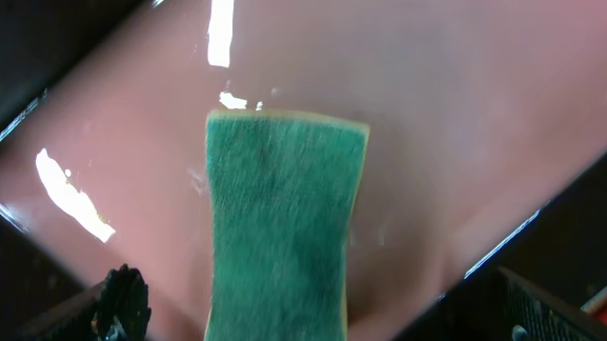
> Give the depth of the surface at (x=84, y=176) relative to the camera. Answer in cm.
13.8 centimetres.
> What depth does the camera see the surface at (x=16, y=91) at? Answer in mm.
122 millimetres.
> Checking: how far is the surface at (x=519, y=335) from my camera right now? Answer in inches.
3.1 inches.
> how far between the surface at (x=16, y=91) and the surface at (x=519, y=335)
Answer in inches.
6.8 inches.
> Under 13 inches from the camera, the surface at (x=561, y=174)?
Yes.
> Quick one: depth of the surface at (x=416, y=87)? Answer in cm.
13.8 centimetres.
